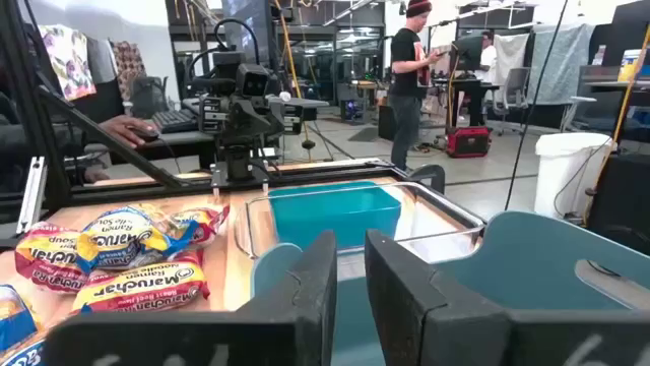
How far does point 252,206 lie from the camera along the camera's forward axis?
66.4 centimetres

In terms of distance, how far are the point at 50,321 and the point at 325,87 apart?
515.5 cm

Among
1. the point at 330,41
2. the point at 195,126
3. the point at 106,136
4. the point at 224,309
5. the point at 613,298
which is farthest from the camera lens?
the point at 330,41

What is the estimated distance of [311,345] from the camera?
0.048m

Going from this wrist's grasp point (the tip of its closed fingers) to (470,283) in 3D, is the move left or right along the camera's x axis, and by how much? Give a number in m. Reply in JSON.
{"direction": "right", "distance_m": 0.135}

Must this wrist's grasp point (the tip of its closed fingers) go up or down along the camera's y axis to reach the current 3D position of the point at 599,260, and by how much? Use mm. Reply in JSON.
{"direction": "down", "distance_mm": 41}

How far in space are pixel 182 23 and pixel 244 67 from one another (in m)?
4.274

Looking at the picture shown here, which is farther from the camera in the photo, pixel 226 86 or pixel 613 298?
pixel 226 86

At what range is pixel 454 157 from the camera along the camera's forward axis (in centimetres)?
380.0

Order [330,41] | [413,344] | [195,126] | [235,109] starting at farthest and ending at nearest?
1. [330,41]
2. [195,126]
3. [235,109]
4. [413,344]

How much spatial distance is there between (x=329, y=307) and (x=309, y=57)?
17.671 feet

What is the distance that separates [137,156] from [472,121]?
4.036 meters

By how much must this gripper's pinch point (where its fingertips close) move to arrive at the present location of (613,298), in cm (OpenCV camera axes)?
(20.7, 6.6, 13.4)

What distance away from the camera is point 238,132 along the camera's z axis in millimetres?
543

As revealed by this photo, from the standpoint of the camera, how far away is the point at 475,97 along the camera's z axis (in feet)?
12.814

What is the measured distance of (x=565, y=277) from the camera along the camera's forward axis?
280 millimetres

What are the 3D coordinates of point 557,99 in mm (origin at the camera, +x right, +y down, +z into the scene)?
(2627, -962, 3655)

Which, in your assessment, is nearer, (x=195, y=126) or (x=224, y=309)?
(x=224, y=309)

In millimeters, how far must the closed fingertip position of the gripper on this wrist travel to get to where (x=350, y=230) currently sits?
370

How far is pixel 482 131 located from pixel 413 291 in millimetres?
4105

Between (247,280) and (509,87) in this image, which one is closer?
(247,280)

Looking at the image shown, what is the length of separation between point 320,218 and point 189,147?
784 mm

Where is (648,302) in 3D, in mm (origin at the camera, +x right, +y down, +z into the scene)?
(232, 83, 233)

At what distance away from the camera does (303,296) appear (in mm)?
63

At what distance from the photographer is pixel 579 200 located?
2.225 m

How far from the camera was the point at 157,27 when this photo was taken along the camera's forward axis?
13.243 feet

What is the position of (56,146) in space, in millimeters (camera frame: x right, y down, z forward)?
(-533, -76, 651)
